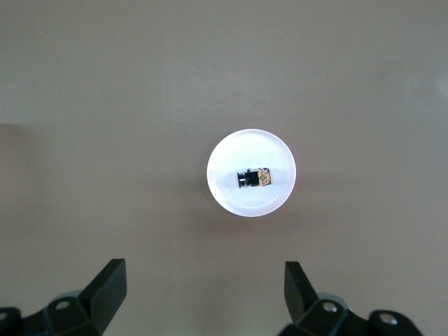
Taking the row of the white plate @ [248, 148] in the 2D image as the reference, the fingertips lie below it.
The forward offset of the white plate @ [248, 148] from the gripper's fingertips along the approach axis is 413 mm.
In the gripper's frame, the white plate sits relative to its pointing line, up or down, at 55 mm up.
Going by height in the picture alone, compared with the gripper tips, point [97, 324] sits lower.
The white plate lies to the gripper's right.
